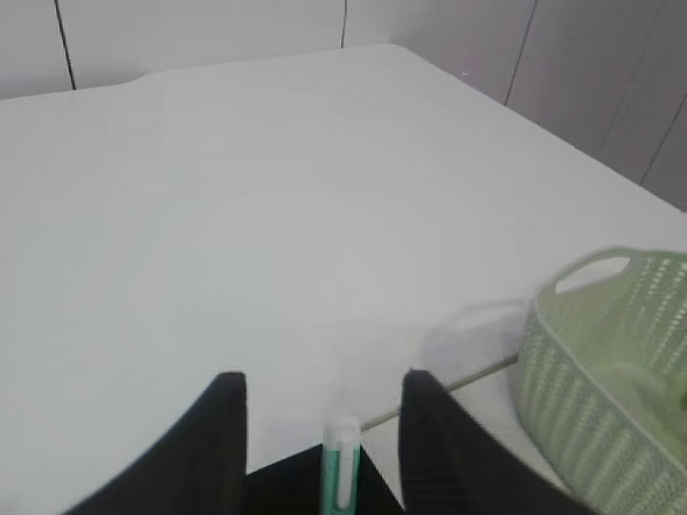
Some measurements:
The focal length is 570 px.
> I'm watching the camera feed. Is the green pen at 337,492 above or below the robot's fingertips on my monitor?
below
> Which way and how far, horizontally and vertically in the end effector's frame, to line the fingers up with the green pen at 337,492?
right by 0.6 cm, then down by 9.6 cm
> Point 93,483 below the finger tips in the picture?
yes
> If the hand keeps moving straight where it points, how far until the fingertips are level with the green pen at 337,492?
8.1 cm
